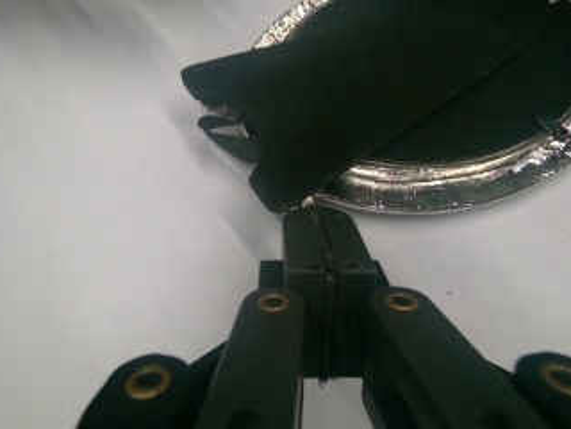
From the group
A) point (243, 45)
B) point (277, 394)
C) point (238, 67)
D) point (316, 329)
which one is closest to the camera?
point (277, 394)

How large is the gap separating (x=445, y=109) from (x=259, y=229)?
3.11 inches

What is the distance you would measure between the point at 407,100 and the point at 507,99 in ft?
0.135

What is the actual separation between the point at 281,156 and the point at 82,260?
0.232ft

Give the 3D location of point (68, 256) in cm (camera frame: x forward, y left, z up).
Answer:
(12.2, 6.9, -1.3)

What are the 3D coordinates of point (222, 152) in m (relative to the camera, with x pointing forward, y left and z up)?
(0.144, 0.024, 0.023)

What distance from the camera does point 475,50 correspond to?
0.491ft

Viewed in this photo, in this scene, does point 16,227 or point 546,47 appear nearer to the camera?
point 16,227

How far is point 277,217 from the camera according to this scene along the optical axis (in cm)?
13.2

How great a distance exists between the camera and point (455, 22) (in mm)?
157

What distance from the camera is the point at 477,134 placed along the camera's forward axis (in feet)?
0.445

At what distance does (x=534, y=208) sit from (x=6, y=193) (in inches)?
7.29

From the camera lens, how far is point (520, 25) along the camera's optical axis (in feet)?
0.538

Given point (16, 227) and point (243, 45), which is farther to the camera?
point (243, 45)

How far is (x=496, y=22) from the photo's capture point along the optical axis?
16.2 centimetres

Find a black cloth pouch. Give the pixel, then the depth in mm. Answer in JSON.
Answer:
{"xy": [350, 84], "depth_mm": 136}

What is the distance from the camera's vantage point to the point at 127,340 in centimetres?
11.1

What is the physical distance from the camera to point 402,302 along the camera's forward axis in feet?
0.229
